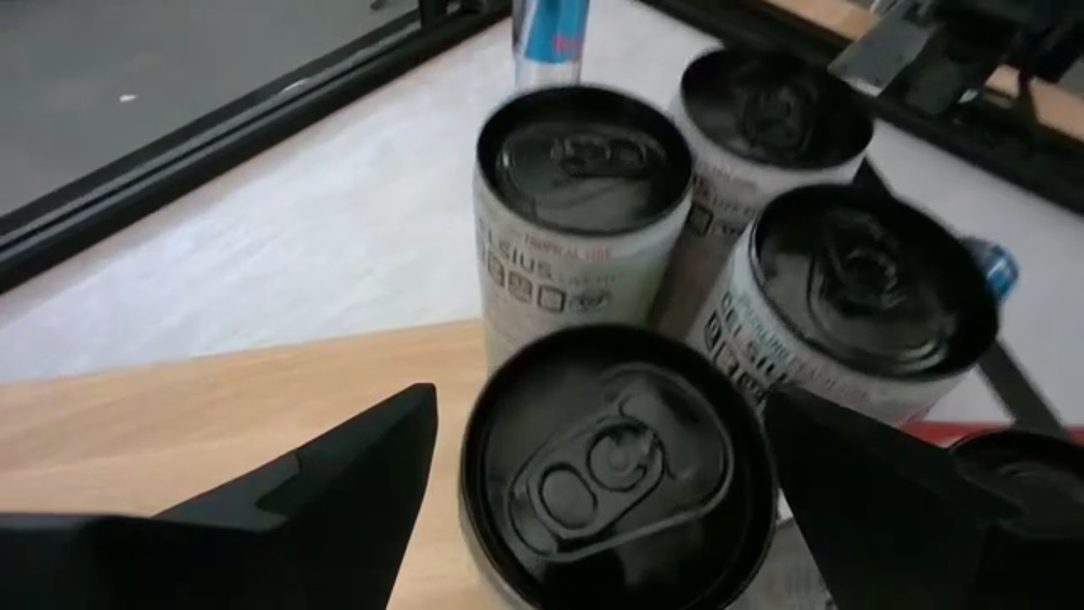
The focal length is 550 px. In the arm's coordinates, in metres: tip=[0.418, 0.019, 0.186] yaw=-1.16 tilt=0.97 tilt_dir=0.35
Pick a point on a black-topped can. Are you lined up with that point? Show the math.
Black-topped can: pixel (619, 490)
Going straight down, the gripper lands at: (597, 406)
Offset right in the image ~ 0.001 m
Offset up in the image ~ -0.019 m
Image right, in the arm's axes = (cos(yaw), sin(yaw)) = (cos(-1.16), sin(-1.16)) = (0.399, -0.917)
Image up, in the arm's axes = (-sin(yaw), cos(yaw)) = (0.917, 0.399)
Move = offset right * image right + offset up * image up = 0.001 * (0.399, -0.917) + (-0.019) * (0.917, 0.399) = (-0.017, -0.008) m
Target = tip + move = (0.418, 0.019) + (-0.017, -0.008) = (0.401, 0.011) m
Length of the move = sqrt((-0.017)**2 + (-0.008)**2) = 0.019 m
Lined up (within 0.02 m)? 0.019 < 0.02, so yes
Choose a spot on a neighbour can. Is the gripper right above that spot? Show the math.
Neighbour can: pixel (585, 160)
Going straight down, the gripper lands at: (597, 406)
Offset right in the image ~ -0.002 m
Offset up in the image ~ 0.060 m
Image right, in the arm's axes = (cos(yaw), sin(yaw)) = (cos(-1.16), sin(-1.16)) = (0.399, -0.917)
Image up, in the arm's axes = (-sin(yaw), cos(yaw)) = (0.917, 0.399)
Move = offset right * image right + offset up * image up = -0.002 * (0.399, -0.917) + 0.060 * (0.917, 0.399) = (0.054, 0.026) m
Target = tip + move = (0.418, 0.019) + (0.054, 0.026) = (0.472, 0.045) m
Length of the move = sqrt(0.054**2 + 0.026**2) = 0.060 m
Lined up (within 0.02 m)? 0.060 >= 0.02, so no
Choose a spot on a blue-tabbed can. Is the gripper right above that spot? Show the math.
Blue-tabbed can: pixel (563, 33)
Going straight down, the gripper lands at: (597, 406)
Offset right in the image ~ 0.008 m (measured in the arm's xy plane; from this camera angle, the point appears left of the landing spot)
Offset up in the image ~ 0.315 m
Image right, in the arm's axes = (cos(yaw), sin(yaw)) = (cos(-1.16), sin(-1.16)) = (0.399, -0.917)
Image up, in the arm's axes = (-sin(yaw), cos(yaw)) = (0.917, 0.399)
Move = offset right * image right + offset up * image up = 0.008 * (0.399, -0.917) + 0.315 * (0.917, 0.399) = (0.292, 0.118) m
Target = tip + move = (0.418, 0.019) + (0.292, 0.118) = (0.710, 0.137) m
Length of the move = sqrt(0.292**2 + 0.118**2) = 0.315 m
Lined up (within 0.02 m)? 0.315 >= 0.02, so no
